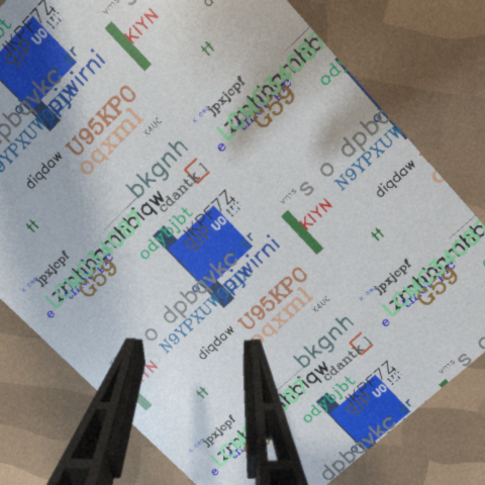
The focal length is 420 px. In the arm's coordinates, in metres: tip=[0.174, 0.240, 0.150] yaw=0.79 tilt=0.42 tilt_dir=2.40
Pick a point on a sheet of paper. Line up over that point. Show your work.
Sheet of paper: pixel (204, 219)
Spot straight below the gripper: (208, 287)
Error right in the image ≈ -0.003 m
Error up in the image ≈ 0.035 m
Image right, in the arm's axes = (cos(yaw), sin(yaw)) = (cos(0.79), sin(0.79)) = (0.704, 0.710)
Image up, in the arm's axes = (-sin(yaw), cos(yaw)) = (-0.710, 0.704)
Move = error right · image right + error up · image up = -0.003 · (0.704, 0.710) + 0.035 · (-0.710, 0.704) = (-0.027, 0.023) m
Target = tip + move = (0.174, 0.240) + (-0.027, 0.023) = (0.147, 0.263) m
Length of the move = √((-0.027)² + 0.023²) = 0.035 m
Already lined up (within 0.02 m)? 0.035 ≥ 0.02, so no
